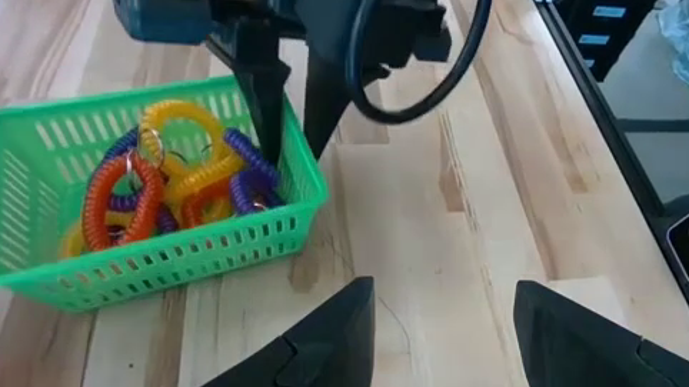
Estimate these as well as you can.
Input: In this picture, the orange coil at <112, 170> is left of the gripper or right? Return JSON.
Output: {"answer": "left"}
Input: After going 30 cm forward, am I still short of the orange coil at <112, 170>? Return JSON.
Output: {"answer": false}
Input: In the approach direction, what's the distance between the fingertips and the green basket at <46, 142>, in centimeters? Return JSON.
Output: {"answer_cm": 16.2}
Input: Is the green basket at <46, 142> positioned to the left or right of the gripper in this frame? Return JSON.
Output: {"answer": "left"}
